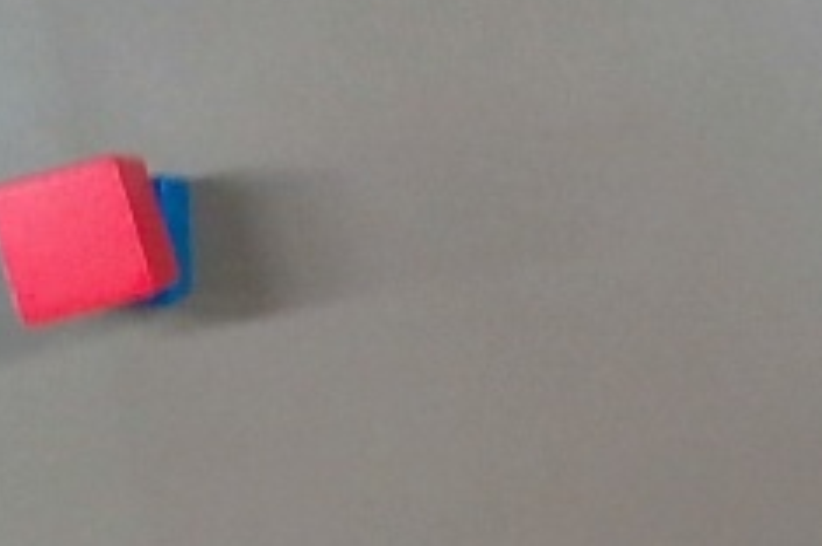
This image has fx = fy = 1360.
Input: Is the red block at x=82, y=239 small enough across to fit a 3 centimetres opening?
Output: No.
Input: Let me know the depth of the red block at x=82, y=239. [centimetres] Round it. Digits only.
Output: 44
